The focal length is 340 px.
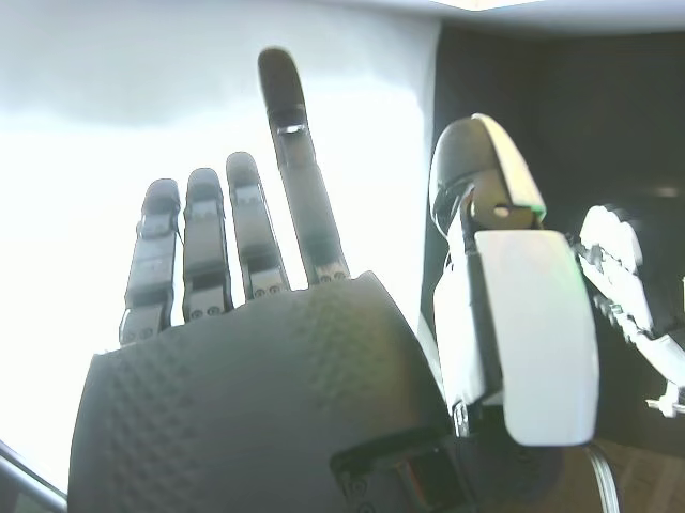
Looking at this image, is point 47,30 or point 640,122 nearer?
point 47,30

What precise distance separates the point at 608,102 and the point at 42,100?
2.313 feet

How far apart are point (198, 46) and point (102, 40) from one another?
0.084 m

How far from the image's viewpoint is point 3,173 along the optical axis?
28.6 cm

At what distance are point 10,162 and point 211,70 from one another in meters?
0.202

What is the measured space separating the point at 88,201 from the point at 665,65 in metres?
0.728

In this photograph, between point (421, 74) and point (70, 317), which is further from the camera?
point (421, 74)

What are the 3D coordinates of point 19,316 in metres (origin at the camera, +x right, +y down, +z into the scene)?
(-0.322, 0.041, 0.320)

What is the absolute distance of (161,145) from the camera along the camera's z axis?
330mm

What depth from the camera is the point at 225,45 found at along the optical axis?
13.17 inches

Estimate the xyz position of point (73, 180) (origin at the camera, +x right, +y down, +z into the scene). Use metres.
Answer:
(-0.257, -0.090, 0.310)

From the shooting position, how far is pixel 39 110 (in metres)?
0.286

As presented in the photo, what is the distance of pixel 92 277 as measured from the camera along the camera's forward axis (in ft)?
1.103

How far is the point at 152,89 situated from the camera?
0.315 meters

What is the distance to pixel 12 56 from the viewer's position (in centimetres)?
26.7

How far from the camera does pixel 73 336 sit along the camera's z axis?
34.3cm

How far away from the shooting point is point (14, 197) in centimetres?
29.4

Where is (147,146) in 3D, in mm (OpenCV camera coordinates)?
(-193, -125, 326)

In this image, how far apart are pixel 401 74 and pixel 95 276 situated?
465 mm

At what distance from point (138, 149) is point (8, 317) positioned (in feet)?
0.691
